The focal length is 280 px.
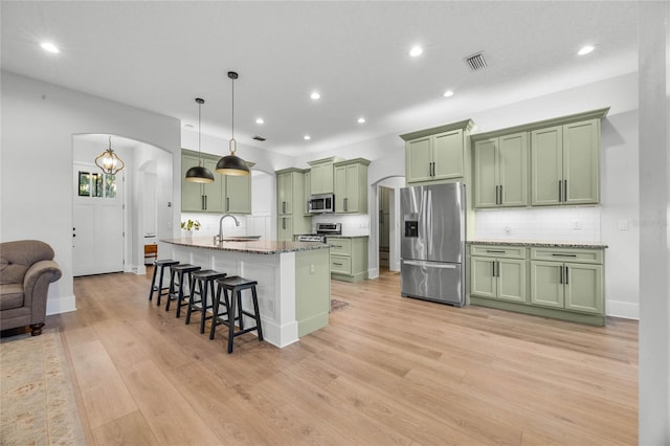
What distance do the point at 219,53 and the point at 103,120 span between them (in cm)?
238

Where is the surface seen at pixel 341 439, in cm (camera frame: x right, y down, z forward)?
(4, 122, 157)

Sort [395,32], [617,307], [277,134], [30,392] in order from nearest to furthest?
[30,392] < [395,32] < [617,307] < [277,134]

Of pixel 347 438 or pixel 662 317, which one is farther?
pixel 347 438

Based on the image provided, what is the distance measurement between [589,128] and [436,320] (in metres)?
3.03

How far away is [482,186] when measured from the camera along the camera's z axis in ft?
13.8

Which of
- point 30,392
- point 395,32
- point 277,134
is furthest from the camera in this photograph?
point 277,134

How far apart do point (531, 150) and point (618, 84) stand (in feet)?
4.03

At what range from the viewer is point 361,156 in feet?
20.5

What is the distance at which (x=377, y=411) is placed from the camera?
178cm

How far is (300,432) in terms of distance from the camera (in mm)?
1614

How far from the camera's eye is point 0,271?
3.09 m

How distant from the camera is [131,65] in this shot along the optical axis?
3.25 meters

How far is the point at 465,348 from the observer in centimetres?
266

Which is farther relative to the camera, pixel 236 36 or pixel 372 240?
pixel 372 240

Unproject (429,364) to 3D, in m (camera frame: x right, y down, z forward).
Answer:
(0.80, 1.20, 2.35)

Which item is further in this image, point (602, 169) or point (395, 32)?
point (602, 169)

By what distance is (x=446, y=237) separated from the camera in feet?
13.4

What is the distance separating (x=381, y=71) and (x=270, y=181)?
183 inches

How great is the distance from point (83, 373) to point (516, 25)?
4.85 m

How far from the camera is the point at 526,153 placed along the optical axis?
150 inches

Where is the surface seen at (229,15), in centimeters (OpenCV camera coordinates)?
(-94, -186, 248)

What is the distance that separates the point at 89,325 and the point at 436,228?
4624 mm
